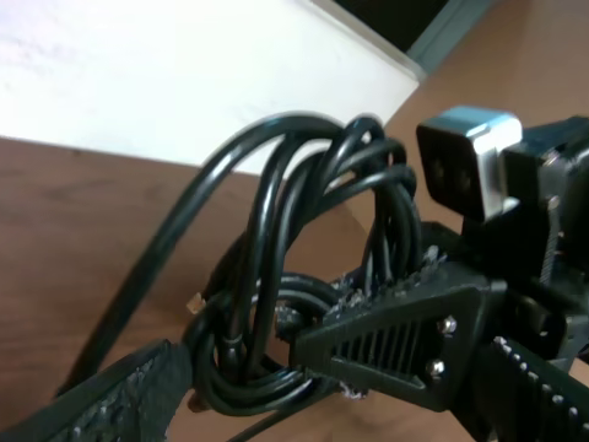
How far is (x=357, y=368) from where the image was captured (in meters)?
0.159

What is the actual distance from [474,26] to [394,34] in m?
0.182

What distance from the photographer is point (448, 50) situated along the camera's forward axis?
3.007 ft

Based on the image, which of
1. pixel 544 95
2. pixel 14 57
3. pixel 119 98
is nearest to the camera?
pixel 14 57

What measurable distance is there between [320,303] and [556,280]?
105mm

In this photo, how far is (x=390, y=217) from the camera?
155 millimetres

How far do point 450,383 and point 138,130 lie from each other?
645 millimetres

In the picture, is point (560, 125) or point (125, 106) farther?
point (125, 106)

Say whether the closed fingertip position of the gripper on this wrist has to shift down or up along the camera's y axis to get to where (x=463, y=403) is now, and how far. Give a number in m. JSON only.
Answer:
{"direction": "down", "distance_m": 0.045}

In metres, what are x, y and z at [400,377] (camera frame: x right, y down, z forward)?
(0.045, 0.066, 0.164)

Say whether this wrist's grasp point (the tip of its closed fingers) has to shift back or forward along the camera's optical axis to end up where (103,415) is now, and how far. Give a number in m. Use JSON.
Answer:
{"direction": "back", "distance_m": 0.024}

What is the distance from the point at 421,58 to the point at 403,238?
0.945 metres

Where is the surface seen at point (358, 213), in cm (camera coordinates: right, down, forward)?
(17.5, -2.1, 106.0)

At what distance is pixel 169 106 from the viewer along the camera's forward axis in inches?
26.55

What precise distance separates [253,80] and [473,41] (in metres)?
0.527

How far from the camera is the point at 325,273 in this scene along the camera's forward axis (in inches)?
31.44

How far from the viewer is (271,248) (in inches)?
4.79

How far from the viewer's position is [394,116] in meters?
1.003

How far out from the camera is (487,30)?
84.6 centimetres

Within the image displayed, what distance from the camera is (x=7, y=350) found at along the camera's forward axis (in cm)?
40.2

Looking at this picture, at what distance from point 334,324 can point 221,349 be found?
0.139 ft

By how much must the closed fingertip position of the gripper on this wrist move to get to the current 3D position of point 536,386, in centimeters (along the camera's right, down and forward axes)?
(3.6, -0.3, -2.6)

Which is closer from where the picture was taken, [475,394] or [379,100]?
[475,394]

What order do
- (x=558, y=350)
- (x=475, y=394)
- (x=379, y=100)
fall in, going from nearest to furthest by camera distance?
(x=558, y=350) < (x=475, y=394) < (x=379, y=100)

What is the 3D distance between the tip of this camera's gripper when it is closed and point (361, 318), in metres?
0.059

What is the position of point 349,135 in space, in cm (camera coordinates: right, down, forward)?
(1.7, -2.7, 12.3)
